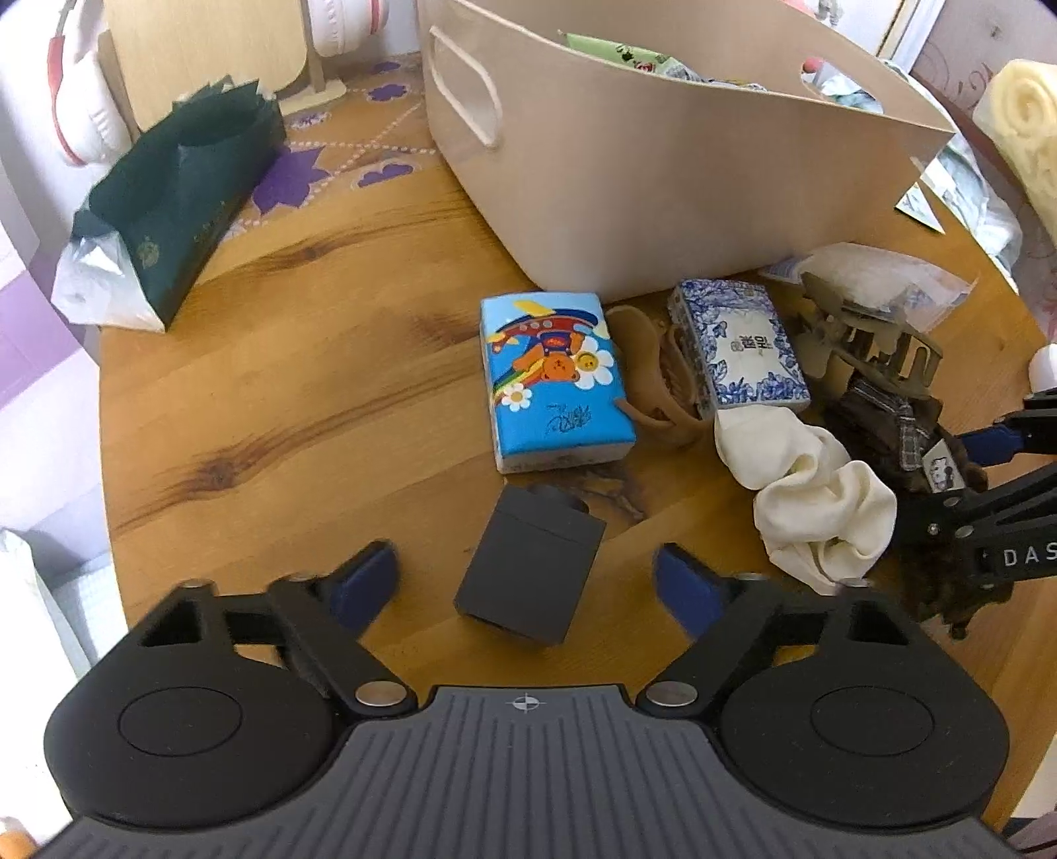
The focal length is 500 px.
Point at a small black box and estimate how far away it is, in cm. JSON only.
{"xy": [528, 569], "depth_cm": 13.9}
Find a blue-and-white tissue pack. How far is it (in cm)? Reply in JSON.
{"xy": [740, 343], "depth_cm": 19.4}
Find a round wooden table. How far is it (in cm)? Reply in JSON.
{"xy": [297, 409], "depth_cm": 18.8}
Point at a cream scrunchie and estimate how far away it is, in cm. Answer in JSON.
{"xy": [813, 488], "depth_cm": 15.0}
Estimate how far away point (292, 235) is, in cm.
22.9
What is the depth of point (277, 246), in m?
0.23
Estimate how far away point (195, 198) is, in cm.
19.5
